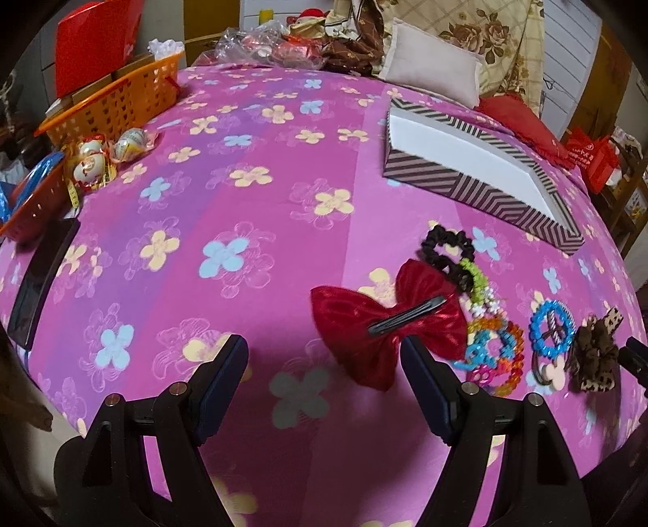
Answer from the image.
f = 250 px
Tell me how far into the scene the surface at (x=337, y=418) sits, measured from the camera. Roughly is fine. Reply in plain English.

12 centimeters, roughly.

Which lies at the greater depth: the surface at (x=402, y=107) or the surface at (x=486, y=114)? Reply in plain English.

The surface at (x=486, y=114) is further.

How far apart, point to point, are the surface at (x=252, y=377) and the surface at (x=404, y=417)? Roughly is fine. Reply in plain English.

They're about 9 centimeters apart.

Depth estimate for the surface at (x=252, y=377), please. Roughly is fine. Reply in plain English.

I'd estimate 13 centimeters.

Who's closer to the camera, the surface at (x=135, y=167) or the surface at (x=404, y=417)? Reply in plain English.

The surface at (x=404, y=417), by the look of it.

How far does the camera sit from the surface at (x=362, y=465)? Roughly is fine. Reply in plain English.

11 centimeters from the camera.

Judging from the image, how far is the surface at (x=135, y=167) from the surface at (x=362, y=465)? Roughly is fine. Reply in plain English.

Looks like 39 centimeters.

